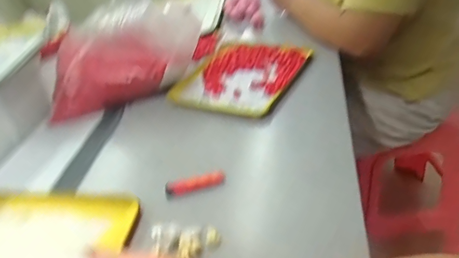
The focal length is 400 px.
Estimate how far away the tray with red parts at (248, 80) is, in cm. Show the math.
Edge pixels: (167, 97), (312, 50)
Physical span ≈ 28.7 cm
Span in the image = sqrt((312 - 167)^2 + (97 - 50)^2) = 152 px
Distance from the camera = focal length * physical span / span in the image = 400 * 28.7 / 152 = 75.5 cm
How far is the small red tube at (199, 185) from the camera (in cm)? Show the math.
Edge pixels: (164, 191), (225, 177)
Physical span ≈ 8.4 cm
Span in the image = sqrt((225 - 164)^2 + (191 - 177)^2) = 63 px
Distance from the camera = focal length * physical span / span in the image = 400 * 8.4 / 63 = 53.3 cm
